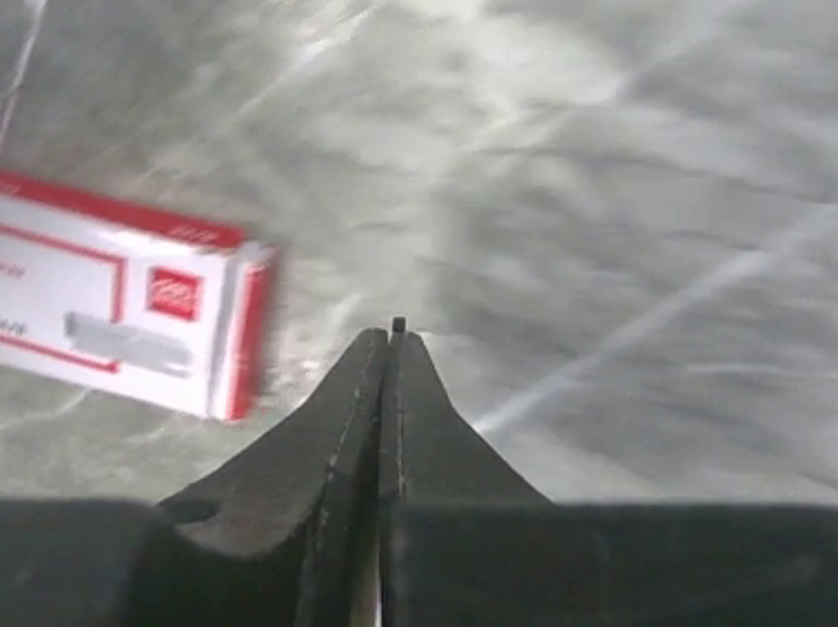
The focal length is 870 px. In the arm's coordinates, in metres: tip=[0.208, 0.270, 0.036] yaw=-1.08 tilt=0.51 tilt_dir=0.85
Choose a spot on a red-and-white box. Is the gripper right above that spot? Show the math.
Red-and-white box: at (76, 286)
Spot straight below the gripper: (416, 292)
Error right in the picture ≈ -0.067 m
Error up in the picture ≈ 0.000 m
Picture right, in the arm's axes = (cos(yaw), sin(yaw)) = (cos(-1.08), sin(-1.08)) = (0.471, -0.882)
Picture up, in the arm's axes = (-sin(yaw), cos(yaw)) = (0.882, 0.471)
Move = error right · picture right + error up · picture up = -0.067 · (0.471, -0.882) + 0.000 · (0.882, 0.471) = (-0.032, 0.059) m
New position = tip + move = (0.208, 0.270) + (-0.032, 0.059) = (0.176, 0.329) m
Distance to move = √((-0.032)² + 0.059²) = 0.067 m
Lined up (within 0.02 m)? 0.067 ≥ 0.02, so no
